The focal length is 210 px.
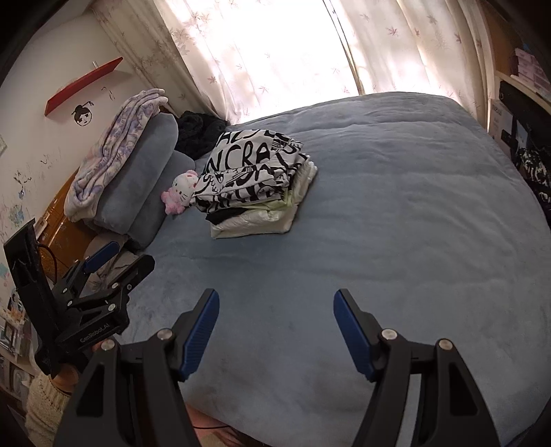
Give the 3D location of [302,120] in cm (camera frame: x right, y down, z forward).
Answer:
(13.0, -58.7, 94.9)

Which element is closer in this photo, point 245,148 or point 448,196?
point 448,196

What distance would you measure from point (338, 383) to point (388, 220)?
0.352 metres

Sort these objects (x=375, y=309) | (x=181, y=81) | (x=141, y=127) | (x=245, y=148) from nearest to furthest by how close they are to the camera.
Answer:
(x=375, y=309)
(x=245, y=148)
(x=141, y=127)
(x=181, y=81)

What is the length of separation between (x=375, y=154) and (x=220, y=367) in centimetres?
71.7

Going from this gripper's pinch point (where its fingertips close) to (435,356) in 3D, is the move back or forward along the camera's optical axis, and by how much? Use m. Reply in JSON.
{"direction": "back", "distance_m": 0.073}

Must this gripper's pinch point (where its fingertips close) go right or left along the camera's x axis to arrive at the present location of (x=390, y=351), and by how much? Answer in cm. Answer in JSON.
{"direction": "right", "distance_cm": 4.1}

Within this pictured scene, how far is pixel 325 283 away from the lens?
40.2cm

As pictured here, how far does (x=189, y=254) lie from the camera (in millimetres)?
649

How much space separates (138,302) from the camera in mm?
603

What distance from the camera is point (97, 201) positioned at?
1.822ft

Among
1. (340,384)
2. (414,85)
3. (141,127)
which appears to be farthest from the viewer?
(414,85)

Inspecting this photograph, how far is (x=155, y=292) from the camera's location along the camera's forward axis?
598 mm

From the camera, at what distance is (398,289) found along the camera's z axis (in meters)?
0.328

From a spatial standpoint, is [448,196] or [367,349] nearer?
[367,349]

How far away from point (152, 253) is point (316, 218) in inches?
26.57

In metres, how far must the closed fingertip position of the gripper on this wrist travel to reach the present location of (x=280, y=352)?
0.278

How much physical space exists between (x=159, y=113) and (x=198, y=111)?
2.051ft

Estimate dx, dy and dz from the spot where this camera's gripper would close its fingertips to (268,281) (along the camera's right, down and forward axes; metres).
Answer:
(-0.019, 0.062, 0.331)

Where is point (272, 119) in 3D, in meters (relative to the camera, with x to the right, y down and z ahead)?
(-0.022, -0.715, 1.141)

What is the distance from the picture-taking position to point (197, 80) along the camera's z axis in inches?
41.17

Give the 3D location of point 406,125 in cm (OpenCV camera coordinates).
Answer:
(49.5, -42.3, 60.8)

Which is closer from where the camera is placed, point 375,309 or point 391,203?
point 375,309

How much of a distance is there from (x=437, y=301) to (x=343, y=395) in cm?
22.5

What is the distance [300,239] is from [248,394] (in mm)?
361

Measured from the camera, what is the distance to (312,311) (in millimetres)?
377

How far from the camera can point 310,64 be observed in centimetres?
90.4
